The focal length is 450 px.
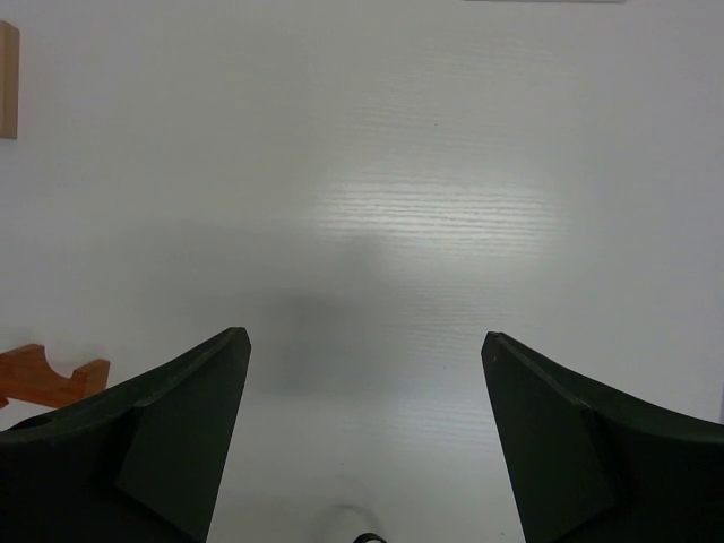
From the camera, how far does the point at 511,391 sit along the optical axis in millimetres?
118

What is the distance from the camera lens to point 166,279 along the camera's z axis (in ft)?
1.055

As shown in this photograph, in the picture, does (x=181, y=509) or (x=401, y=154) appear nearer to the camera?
(x=181, y=509)

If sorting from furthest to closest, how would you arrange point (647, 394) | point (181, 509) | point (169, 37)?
point (647, 394) → point (169, 37) → point (181, 509)

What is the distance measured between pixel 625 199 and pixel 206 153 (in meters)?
0.303

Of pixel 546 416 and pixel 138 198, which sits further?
pixel 138 198

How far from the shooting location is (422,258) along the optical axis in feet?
1.060

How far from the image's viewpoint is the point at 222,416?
12.3cm

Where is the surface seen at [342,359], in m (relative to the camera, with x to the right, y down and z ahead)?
(-0.021, 0.061, 0.329)

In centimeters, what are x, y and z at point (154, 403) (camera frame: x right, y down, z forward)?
(-4.2, 2.4, 8.5)

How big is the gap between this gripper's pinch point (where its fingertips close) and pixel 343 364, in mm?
186

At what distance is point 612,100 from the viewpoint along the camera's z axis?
0.315 meters

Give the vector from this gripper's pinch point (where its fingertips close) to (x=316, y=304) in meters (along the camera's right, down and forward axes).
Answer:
(-0.037, -0.001, 0.176)

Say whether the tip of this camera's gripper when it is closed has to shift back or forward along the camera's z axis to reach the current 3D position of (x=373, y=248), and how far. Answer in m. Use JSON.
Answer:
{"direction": "forward", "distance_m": 0.173}

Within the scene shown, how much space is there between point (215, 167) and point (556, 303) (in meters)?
0.266

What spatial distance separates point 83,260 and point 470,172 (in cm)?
28.6

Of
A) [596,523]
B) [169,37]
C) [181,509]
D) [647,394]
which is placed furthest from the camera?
[647,394]

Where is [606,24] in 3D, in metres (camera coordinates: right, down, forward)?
(0.167, -0.178, 0.310)

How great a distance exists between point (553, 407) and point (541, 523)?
1.14 inches

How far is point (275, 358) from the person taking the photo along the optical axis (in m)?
0.328

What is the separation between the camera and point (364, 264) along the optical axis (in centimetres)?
32.3

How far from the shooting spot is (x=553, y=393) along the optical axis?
0.298 feet

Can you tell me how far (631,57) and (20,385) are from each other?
0.481m

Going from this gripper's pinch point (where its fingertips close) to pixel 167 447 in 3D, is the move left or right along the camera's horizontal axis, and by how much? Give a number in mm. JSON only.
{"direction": "left", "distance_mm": 39}

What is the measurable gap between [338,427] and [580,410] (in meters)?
0.275

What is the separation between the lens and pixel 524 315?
32.8 centimetres
